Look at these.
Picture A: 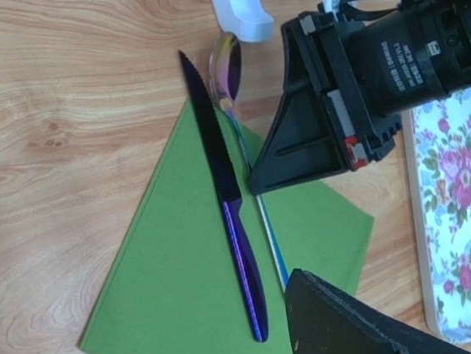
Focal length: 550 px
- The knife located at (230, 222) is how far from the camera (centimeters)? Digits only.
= 39.8
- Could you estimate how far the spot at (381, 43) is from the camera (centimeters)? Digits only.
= 33.5
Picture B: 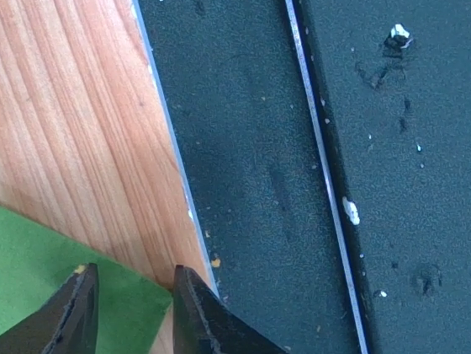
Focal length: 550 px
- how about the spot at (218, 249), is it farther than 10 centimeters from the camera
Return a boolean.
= true
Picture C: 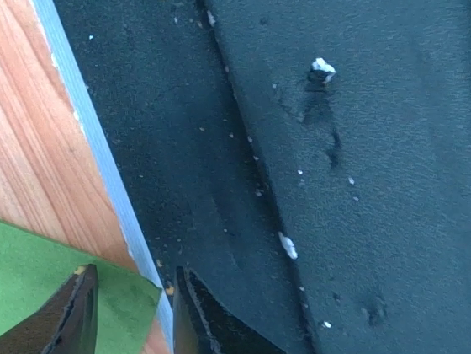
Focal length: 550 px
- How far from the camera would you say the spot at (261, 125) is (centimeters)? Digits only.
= 13.7
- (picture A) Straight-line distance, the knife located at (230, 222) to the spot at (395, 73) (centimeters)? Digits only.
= 14.4
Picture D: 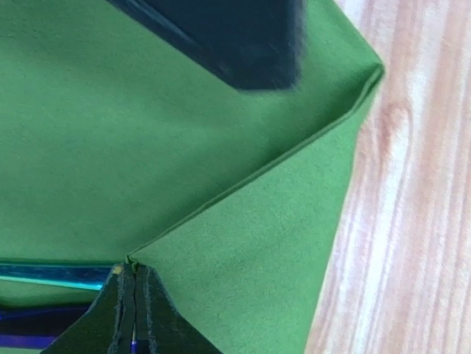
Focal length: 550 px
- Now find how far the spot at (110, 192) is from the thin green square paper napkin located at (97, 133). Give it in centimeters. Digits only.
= 1.8
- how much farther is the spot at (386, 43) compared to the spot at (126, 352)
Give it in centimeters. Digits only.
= 8.5
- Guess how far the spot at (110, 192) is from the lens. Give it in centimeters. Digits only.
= 16.5
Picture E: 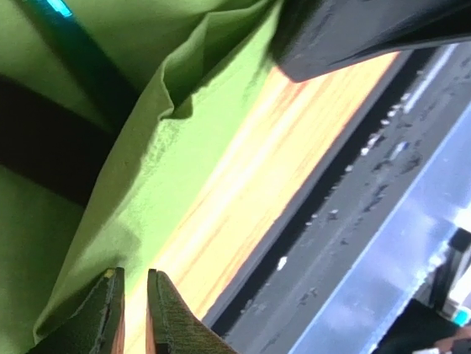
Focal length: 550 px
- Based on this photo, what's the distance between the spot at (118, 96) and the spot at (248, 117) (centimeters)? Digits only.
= 6.2
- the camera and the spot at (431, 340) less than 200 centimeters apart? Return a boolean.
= true
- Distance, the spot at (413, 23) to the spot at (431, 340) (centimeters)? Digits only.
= 104.4
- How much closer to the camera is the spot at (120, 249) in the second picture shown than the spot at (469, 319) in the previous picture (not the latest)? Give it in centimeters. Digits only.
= 4.1
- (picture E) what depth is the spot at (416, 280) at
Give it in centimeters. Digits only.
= 72.0
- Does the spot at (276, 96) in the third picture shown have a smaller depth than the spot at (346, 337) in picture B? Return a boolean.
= true
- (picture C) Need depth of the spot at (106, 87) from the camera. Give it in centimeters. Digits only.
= 13.7
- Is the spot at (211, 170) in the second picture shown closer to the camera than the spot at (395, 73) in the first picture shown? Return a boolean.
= true
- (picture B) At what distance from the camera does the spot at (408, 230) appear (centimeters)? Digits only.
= 15.1
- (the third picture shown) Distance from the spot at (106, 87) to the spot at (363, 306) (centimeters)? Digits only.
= 8.7
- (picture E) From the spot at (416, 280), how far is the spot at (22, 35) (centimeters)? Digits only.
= 69.2
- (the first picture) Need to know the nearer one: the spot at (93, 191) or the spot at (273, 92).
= spot at (93, 191)
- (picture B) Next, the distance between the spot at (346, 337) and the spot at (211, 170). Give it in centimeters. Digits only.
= 6.1
